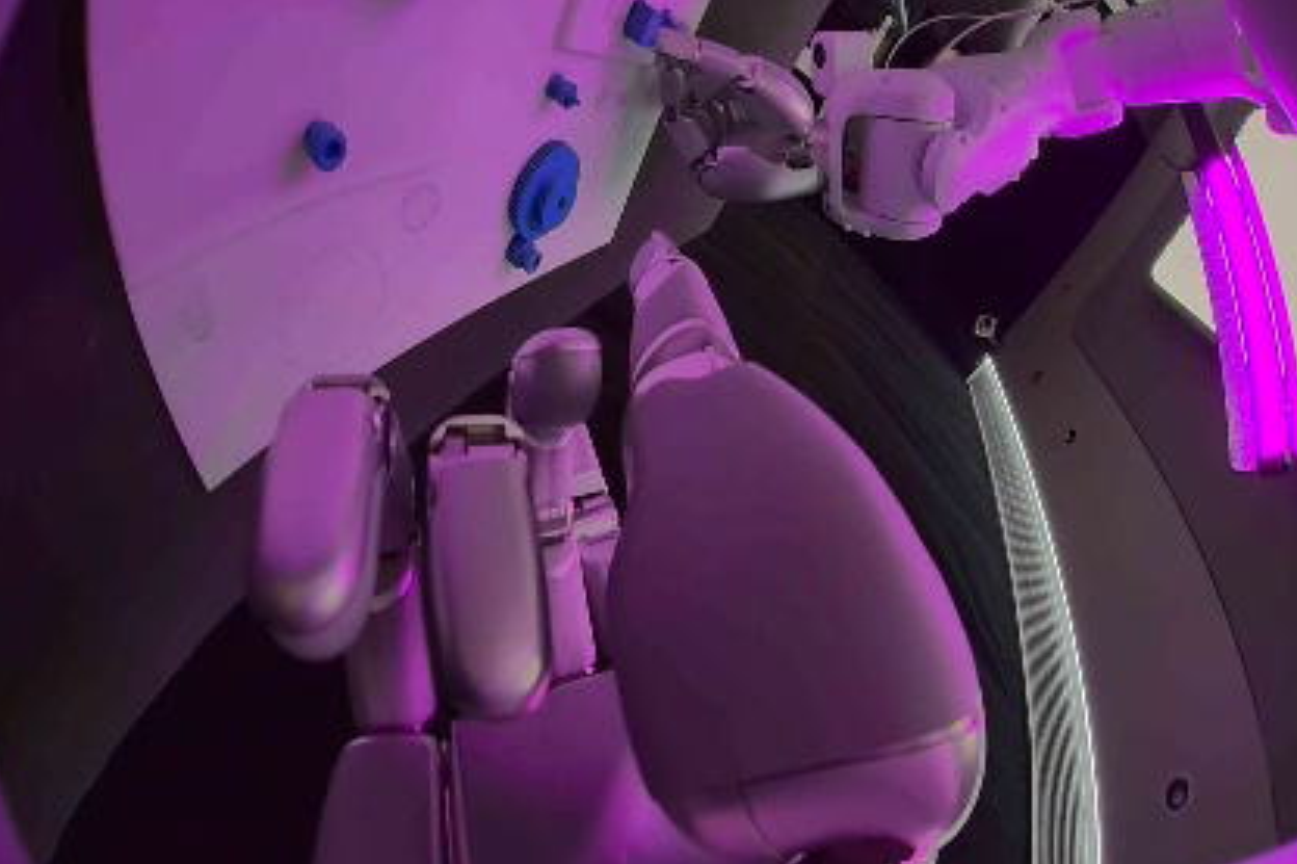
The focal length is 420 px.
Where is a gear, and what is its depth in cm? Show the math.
Pixel: (550, 182)
Edges: (506, 257), (570, 150)
Span in pixels = sqrt((570 - 506)**2 + (257 - 150)**2) = 125 px
Actual span ~ 7.6 cm
Distance = focal length * actual span / span in pixels = 420 * 7.6 / 125 = 25.5 cm
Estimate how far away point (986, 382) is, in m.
2.388
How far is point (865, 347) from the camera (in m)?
1.879
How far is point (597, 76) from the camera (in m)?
0.245
